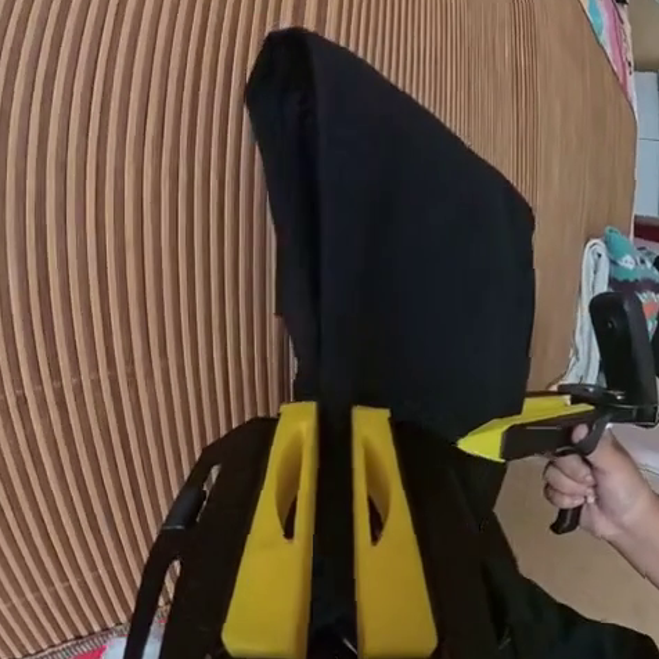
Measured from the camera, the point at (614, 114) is 858 mm away.
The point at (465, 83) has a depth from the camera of 383 mm.
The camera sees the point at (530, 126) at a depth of 501 mm.
